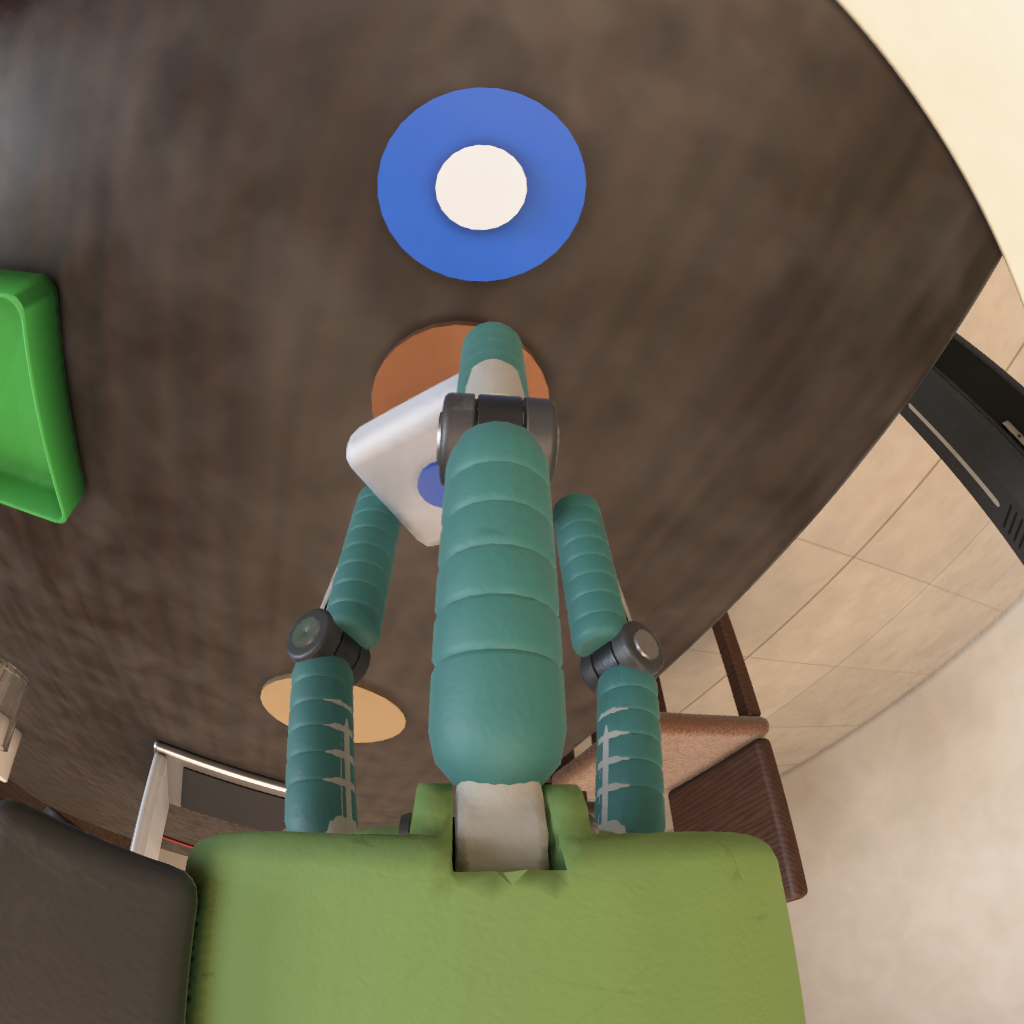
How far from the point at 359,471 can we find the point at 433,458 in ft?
0.06

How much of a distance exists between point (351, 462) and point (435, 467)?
0.070 ft

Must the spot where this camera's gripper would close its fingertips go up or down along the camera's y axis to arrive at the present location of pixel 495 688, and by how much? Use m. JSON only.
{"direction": "down", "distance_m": 0.023}

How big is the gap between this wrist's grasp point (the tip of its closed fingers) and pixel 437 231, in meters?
0.09

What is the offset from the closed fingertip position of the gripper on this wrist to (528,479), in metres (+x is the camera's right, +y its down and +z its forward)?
(0.009, 0.003, -0.069)

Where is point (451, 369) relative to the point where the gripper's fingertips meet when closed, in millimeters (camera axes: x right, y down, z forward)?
(-15, -46, 57)

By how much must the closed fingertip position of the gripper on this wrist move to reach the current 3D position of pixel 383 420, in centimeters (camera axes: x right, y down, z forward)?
(-2.3, -1.5, -1.0)

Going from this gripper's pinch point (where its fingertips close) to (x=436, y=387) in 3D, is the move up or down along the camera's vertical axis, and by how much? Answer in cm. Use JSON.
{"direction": "up", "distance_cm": 2.2}

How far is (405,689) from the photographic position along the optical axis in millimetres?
358

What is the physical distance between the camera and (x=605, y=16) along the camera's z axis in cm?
10.6

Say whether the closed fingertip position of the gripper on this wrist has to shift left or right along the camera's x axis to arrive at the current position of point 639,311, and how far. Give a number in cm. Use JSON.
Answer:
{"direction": "right", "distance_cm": 5.4}

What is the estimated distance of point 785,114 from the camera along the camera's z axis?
0.406 feet

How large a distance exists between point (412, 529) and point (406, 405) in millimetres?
35

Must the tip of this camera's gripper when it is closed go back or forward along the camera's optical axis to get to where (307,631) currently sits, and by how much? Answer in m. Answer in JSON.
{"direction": "back", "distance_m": 0.023}

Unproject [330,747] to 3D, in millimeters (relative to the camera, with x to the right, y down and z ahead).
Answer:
(-34, 45, 88)

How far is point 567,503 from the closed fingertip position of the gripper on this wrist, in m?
0.03

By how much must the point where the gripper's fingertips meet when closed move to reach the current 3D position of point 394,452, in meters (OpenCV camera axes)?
(-0.020, -0.007, -0.010)

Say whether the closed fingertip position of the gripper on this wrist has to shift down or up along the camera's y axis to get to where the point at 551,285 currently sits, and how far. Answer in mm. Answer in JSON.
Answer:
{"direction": "up", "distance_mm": 73}

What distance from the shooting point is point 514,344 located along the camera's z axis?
0.11m

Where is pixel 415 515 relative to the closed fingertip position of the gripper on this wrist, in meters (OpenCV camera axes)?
(-0.018, 0.008, 0.003)
